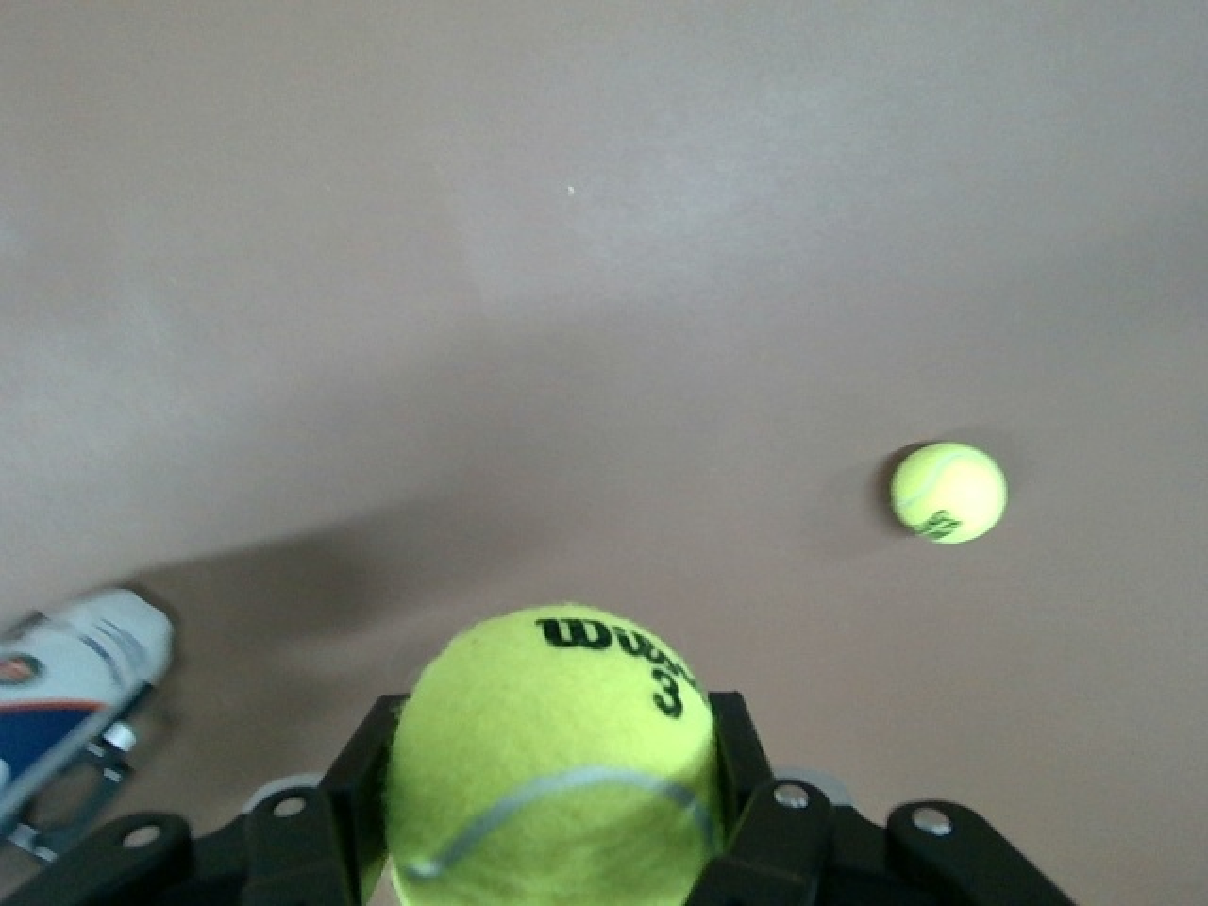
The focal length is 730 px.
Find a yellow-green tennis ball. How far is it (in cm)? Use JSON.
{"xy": [548, 706], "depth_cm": 11.5}
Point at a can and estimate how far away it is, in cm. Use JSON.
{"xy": [68, 684], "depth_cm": 39.9}
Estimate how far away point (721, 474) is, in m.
0.512
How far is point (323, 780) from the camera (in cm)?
12.0
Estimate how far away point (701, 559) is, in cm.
52.6
